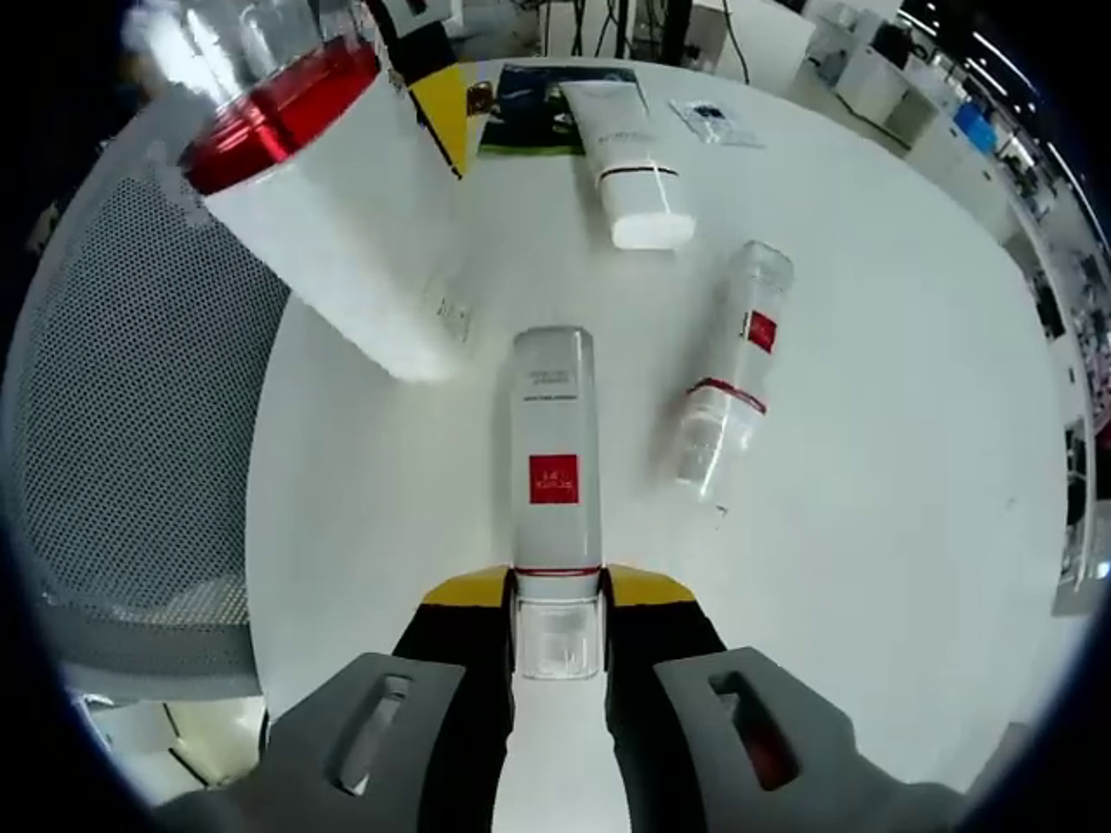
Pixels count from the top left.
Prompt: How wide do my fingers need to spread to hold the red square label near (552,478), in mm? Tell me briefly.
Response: The width of the red square label near (552,478) is 14 millimetres.

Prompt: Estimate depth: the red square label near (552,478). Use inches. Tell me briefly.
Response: The red square label near (552,478) is at a depth of 4.1 inches.

